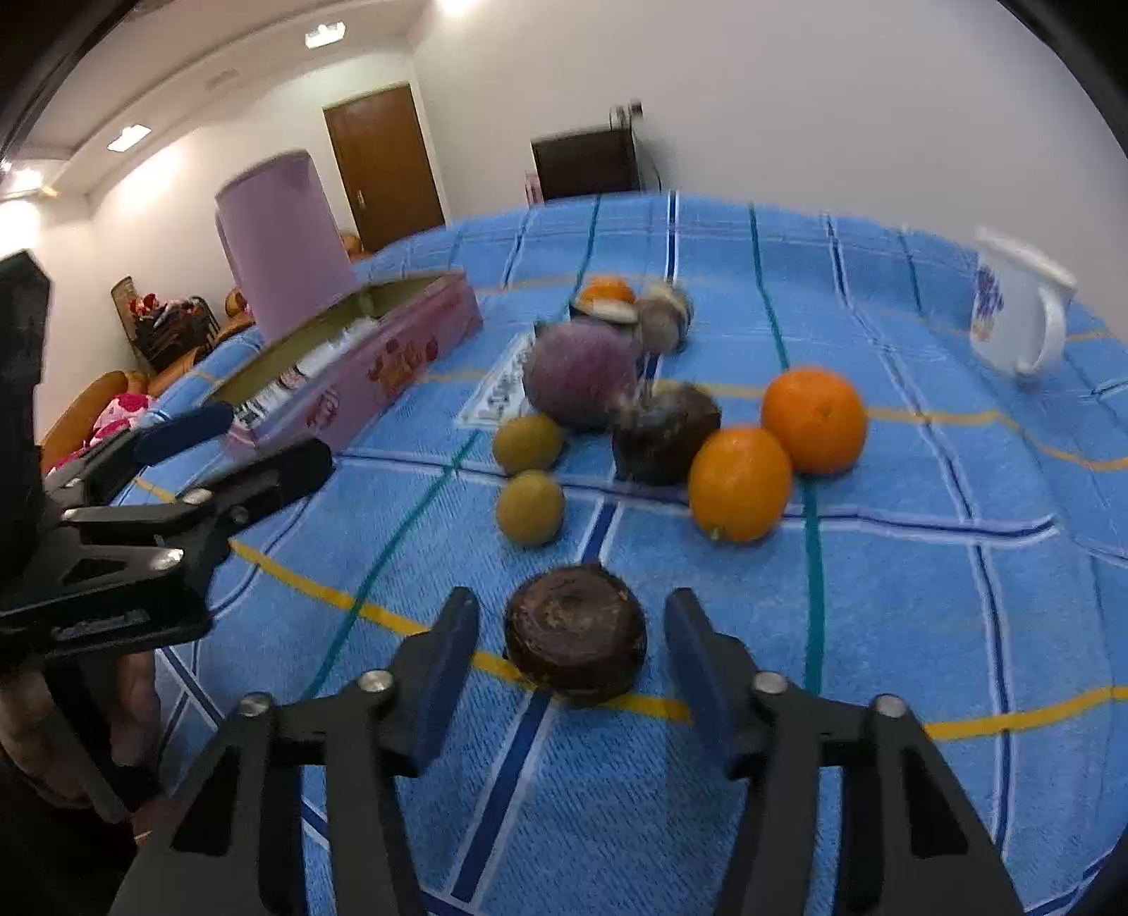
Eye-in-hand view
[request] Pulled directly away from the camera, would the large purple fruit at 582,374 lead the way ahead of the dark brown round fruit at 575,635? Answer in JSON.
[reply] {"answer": "yes"}
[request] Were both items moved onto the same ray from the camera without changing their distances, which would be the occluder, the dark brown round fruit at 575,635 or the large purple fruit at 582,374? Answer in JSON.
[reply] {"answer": "the dark brown round fruit"}
